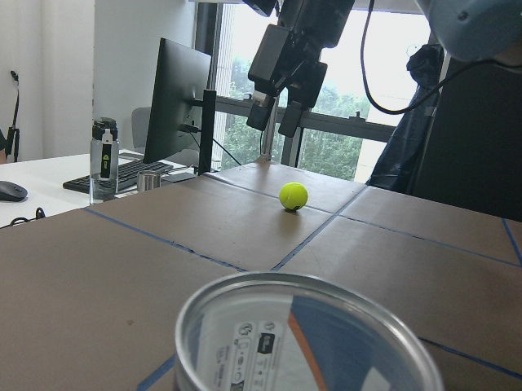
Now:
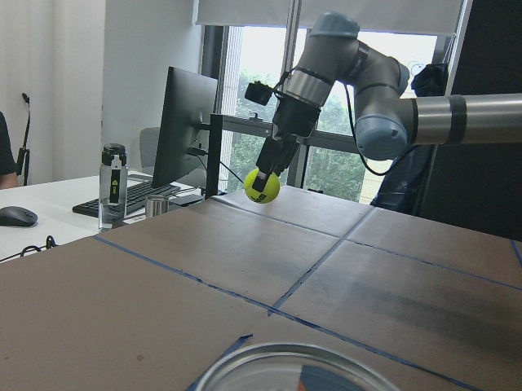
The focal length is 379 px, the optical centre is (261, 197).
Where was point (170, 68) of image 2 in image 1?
[162, 40]
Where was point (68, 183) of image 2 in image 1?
[59, 160]
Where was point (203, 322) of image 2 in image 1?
[194, 290]
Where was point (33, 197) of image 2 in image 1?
[22, 173]
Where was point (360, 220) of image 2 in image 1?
[354, 197]
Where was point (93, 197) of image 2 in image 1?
[84, 174]
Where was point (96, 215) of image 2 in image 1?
[87, 191]
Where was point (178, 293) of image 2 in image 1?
[169, 263]
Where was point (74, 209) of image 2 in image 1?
[65, 185]
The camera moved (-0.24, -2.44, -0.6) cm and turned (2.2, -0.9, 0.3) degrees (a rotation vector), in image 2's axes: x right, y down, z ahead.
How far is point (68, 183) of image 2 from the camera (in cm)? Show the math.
In image 1: (59, 160)
Lens distortion: small
Without the rotation = (59, 160) rotated by (-2.2, 0.9, -0.3) degrees = (67, 176)
Parallax in y = 176 - 183 = -7 px, too small to triangulate
Estimated depth: about 139.8 cm
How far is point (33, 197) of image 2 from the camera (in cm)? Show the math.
In image 1: (22, 173)
Lens distortion: small
Without the rotation = (22, 173) rotated by (-2.2, 0.9, -0.3) degrees = (31, 189)
Parallax in y = 189 - 197 = -8 px, too small to triangulate
Estimated depth: about 120.2 cm
